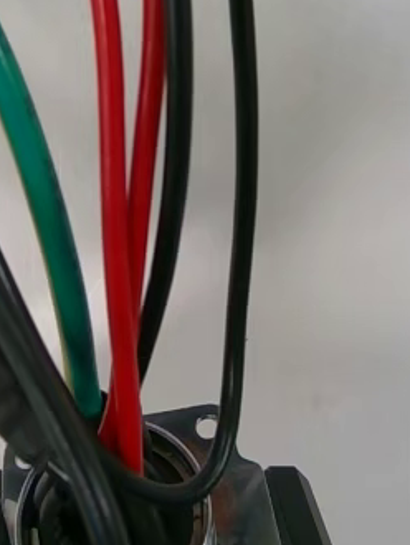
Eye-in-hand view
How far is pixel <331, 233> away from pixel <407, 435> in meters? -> 0.060
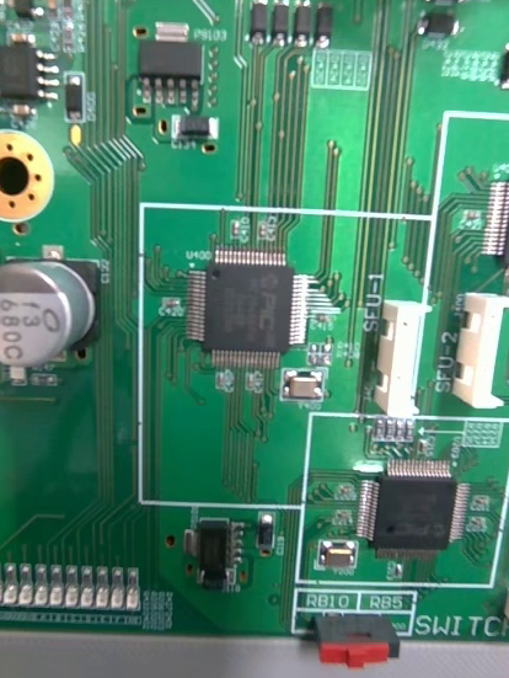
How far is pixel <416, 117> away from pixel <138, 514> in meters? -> 0.056
